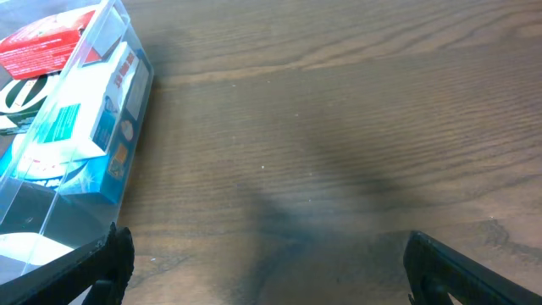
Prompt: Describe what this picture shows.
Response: A clear plastic bin holding several small boxes sits on a brown wood-grain surface, with two dark gripper fingers at the bottom edge.

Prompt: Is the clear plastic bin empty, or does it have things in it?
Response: It has things in it

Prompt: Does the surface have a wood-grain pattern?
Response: Yes, the surface has a wood-grain pattern.

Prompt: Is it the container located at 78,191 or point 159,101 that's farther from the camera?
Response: It's point 159,101.

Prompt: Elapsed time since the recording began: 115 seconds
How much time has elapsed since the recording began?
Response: 115 seconds

